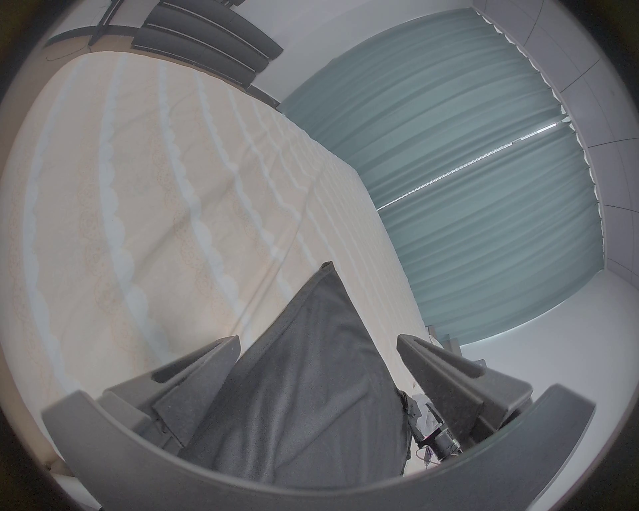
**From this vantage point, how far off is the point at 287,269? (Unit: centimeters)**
22.8 cm

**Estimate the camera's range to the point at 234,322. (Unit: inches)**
5.6 in

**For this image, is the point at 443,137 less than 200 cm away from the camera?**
Yes

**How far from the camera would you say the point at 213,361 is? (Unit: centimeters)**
6.5 cm

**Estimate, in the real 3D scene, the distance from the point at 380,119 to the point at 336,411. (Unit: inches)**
75.8 in

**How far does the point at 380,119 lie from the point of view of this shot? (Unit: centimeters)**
129.2 cm

